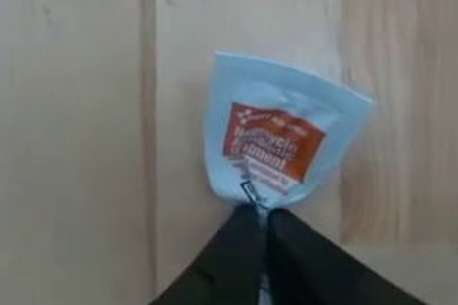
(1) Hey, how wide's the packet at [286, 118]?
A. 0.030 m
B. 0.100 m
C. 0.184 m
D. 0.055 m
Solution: A. 0.030 m
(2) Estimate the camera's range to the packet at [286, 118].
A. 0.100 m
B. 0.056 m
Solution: A. 0.100 m
